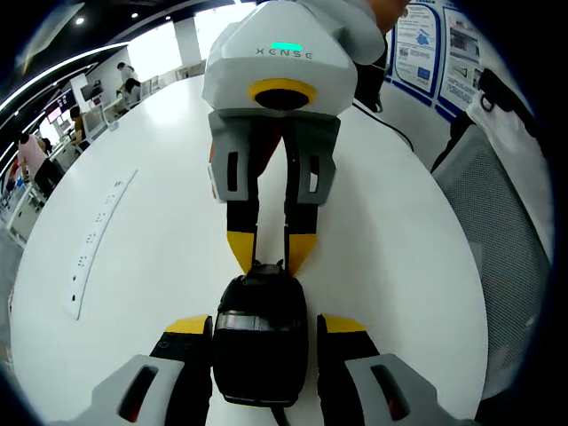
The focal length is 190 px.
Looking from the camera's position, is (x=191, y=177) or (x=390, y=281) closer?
(x=390, y=281)

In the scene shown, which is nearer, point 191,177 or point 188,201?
point 188,201

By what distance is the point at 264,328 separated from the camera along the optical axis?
0.221ft

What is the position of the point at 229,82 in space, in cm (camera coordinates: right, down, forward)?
(-1.8, -6.1, 6.2)

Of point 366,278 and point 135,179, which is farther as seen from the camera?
point 135,179

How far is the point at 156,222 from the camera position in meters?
0.214

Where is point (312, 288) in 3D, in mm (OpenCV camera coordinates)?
(36, 58, 162)

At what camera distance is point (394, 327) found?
0.131 meters

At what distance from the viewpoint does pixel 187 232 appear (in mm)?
203

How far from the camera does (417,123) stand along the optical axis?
102.9 centimetres

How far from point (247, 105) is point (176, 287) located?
0.171 meters

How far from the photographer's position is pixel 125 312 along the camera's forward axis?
0.144 meters

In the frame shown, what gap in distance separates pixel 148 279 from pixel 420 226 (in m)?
0.338

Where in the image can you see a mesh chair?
(506, 231)

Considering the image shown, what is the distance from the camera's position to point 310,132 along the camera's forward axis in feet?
0.374

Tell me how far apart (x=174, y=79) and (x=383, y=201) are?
5542 millimetres

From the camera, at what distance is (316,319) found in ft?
0.477

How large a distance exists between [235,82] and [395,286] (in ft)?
0.682

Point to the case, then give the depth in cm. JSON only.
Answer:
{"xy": [261, 342], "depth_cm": 6.4}
